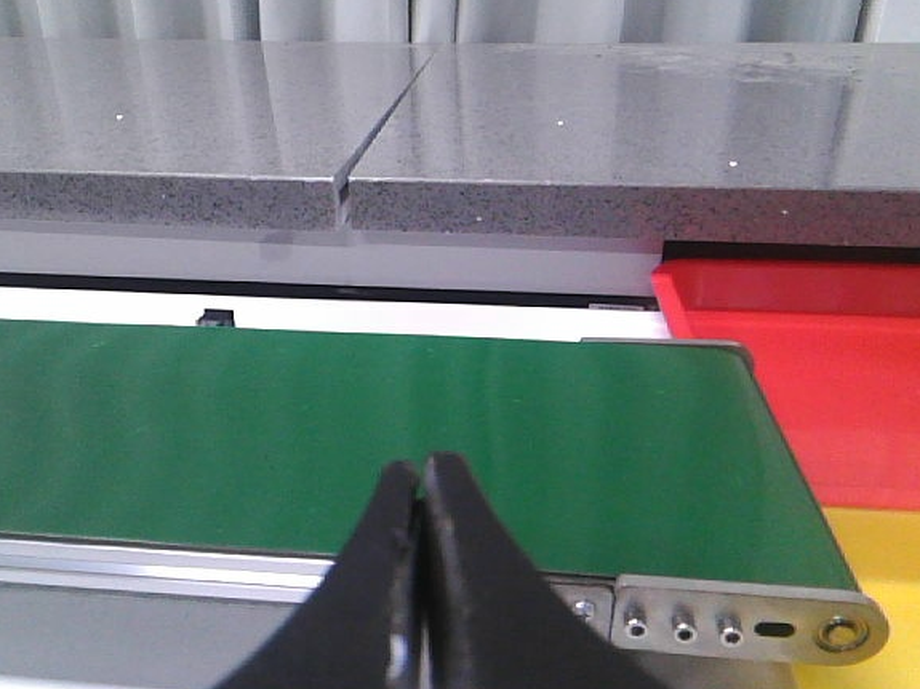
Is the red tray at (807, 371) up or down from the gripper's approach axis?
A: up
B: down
B: down
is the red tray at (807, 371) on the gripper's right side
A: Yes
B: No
A: Yes
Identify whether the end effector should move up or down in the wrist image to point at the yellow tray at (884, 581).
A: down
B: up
A: down
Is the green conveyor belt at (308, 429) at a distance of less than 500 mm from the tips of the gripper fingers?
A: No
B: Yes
B: Yes
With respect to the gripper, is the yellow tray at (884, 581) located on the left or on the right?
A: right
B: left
A: right
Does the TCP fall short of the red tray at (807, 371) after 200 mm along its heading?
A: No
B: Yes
B: Yes
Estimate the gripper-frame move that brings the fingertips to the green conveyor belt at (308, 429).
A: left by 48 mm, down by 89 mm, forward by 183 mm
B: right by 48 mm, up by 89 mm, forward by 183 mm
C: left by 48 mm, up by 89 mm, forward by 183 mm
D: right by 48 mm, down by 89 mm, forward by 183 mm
A: left by 48 mm, down by 89 mm, forward by 183 mm
